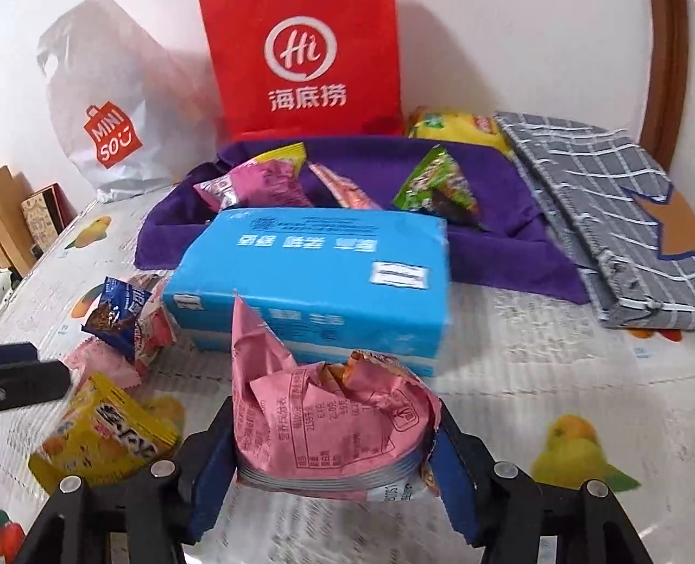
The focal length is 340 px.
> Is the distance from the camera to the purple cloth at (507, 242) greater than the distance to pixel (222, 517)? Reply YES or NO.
YES
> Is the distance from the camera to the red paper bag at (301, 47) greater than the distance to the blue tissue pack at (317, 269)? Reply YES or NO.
YES
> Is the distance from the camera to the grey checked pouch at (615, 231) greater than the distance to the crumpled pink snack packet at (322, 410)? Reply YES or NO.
YES
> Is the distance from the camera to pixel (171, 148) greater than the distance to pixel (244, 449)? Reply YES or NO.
YES
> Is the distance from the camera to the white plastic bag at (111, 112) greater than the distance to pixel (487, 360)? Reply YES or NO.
YES
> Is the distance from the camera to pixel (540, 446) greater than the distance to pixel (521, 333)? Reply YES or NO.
NO
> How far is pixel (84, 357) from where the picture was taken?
The distance from the camera to pixel (84, 357) is 17.4 cm.
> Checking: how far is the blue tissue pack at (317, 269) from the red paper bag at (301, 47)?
The distance of the blue tissue pack at (317, 269) from the red paper bag at (301, 47) is about 31.0 cm.
